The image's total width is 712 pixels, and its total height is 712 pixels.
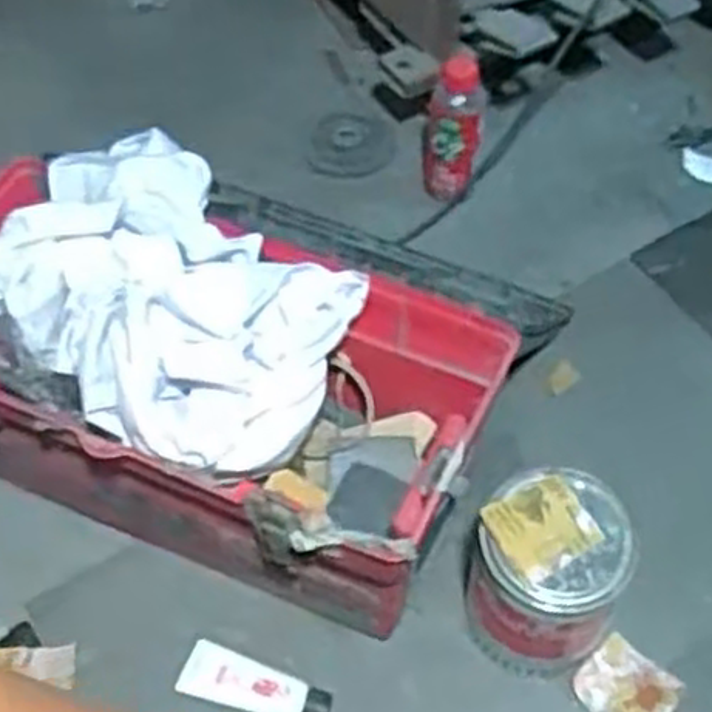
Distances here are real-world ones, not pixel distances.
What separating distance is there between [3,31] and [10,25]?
1.3cm

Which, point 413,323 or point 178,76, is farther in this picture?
point 178,76

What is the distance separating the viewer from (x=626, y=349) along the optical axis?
0.89 metres

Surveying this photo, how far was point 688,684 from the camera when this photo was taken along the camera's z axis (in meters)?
0.76

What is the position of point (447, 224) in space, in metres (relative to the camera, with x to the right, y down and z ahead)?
(0.091, -0.130, 1.034)

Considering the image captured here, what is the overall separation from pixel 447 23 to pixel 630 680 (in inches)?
24.06

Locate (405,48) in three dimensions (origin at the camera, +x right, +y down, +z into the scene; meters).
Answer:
(0.050, -0.302, 1.040)

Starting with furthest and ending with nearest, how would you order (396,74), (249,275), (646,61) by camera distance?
(646,61) → (396,74) → (249,275)

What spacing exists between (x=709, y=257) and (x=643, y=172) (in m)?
0.14

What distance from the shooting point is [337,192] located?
1.07 metres

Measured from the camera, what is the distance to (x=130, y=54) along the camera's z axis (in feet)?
4.22

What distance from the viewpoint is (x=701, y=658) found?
76.6cm

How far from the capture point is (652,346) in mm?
888

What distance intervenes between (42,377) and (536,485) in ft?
1.14

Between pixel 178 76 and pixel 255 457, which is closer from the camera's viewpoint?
pixel 255 457

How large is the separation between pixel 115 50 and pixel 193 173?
564 millimetres

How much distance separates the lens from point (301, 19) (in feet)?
4.07

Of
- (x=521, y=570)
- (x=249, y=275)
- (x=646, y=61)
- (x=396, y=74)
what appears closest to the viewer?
(x=521, y=570)

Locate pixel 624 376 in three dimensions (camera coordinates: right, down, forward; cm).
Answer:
(23.1, 1.7, 88.2)

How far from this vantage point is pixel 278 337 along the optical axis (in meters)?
0.76

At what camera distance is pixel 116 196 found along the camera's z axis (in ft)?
2.54

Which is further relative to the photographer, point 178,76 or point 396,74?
point 178,76

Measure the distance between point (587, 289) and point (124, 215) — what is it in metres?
0.42
